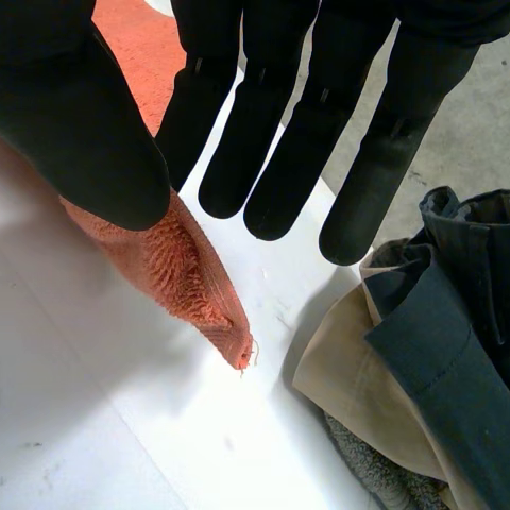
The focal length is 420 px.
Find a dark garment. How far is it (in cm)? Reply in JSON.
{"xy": [426, 340], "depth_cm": 17.9}
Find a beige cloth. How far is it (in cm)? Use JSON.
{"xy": [341, 374], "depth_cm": 23.6}
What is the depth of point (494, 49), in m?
0.510
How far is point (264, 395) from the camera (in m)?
0.237
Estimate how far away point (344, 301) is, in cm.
27.6
